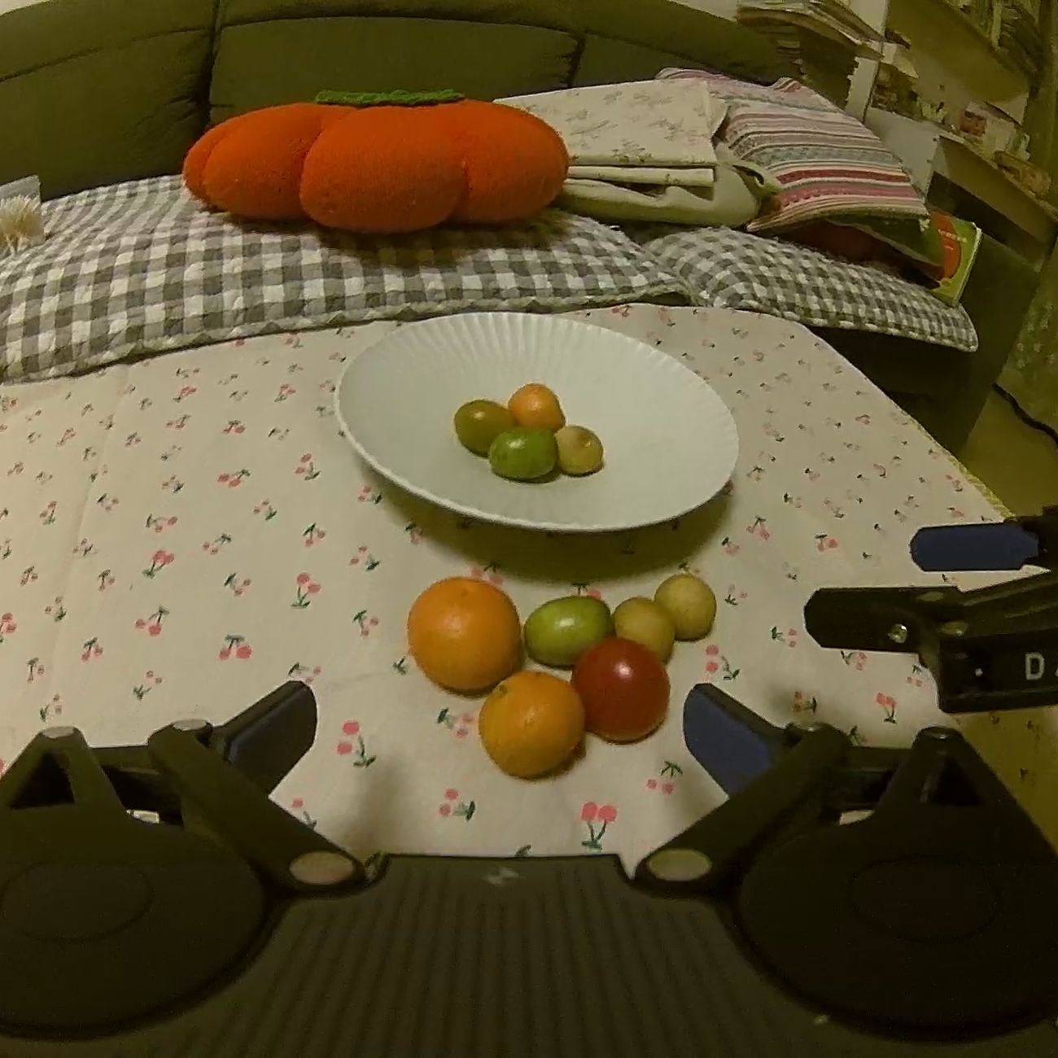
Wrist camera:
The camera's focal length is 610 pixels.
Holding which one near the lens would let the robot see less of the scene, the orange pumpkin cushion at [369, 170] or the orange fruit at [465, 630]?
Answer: The orange pumpkin cushion
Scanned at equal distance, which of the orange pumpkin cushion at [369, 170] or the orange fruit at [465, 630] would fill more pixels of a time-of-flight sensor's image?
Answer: The orange pumpkin cushion
